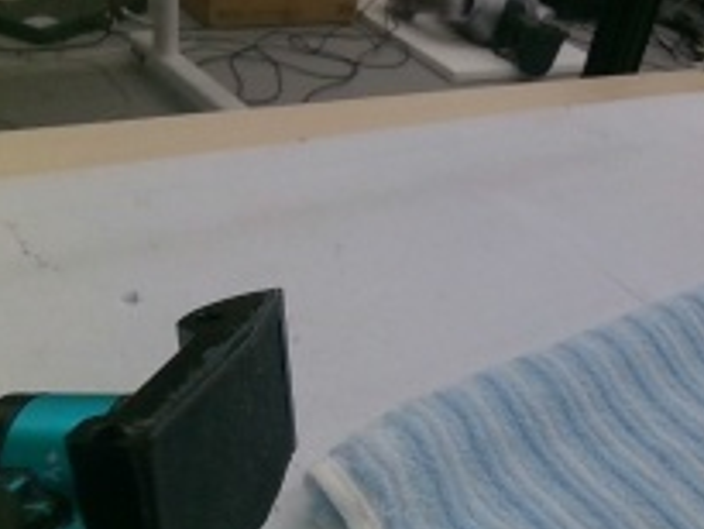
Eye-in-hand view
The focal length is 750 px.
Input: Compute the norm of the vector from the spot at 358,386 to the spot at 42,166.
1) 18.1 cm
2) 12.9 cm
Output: 1)
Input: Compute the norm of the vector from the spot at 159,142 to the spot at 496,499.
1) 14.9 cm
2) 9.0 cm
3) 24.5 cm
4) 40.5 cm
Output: 3)
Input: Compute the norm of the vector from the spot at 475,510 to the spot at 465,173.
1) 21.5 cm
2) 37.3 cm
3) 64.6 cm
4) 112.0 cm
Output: 1)
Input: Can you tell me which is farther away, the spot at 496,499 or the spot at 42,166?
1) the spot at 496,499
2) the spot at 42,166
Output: 2)
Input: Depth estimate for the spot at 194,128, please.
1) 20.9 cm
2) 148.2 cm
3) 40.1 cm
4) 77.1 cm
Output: 3)
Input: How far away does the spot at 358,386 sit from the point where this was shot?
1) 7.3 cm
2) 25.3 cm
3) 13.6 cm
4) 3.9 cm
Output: 2)
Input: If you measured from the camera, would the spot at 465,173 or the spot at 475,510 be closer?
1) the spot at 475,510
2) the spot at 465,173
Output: 1)
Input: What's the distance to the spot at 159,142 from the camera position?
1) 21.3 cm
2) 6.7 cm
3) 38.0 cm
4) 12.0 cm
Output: 3)
